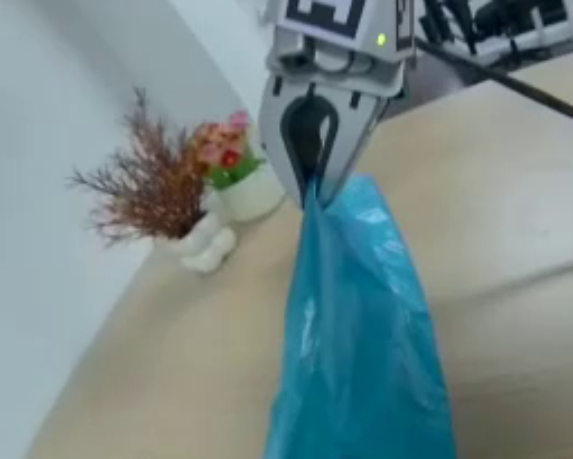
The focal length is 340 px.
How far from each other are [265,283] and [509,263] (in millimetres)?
297

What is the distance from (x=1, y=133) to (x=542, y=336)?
3.178 ft

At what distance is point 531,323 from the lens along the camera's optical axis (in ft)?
0.737

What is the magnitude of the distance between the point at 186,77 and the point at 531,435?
45.24 inches

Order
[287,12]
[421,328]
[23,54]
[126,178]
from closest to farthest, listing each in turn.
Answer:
[287,12], [421,328], [126,178], [23,54]

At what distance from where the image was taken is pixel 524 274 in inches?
10.24

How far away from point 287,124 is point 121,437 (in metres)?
0.417

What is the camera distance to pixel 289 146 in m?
0.281

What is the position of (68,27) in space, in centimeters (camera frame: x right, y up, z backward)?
(-62.4, 63.9, -85.8)

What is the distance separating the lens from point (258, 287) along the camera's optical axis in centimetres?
46.0

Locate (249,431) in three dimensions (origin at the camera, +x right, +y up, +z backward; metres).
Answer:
(-0.032, -0.186, -0.276)

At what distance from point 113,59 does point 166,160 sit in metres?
0.738

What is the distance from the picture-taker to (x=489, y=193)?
0.361 m

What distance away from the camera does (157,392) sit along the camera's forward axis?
0.389 m

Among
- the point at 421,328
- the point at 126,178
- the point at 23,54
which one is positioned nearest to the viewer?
the point at 421,328

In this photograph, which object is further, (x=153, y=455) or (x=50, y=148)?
(x=50, y=148)

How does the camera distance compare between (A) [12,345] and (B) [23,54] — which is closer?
(A) [12,345]

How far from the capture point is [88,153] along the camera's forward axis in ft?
2.650

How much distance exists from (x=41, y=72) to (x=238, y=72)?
1.938 feet

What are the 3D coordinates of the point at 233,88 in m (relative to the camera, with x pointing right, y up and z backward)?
(-0.155, 0.442, -1.038)

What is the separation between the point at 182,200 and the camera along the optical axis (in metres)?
0.525

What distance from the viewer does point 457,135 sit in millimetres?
490

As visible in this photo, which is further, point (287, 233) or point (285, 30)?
point (287, 233)
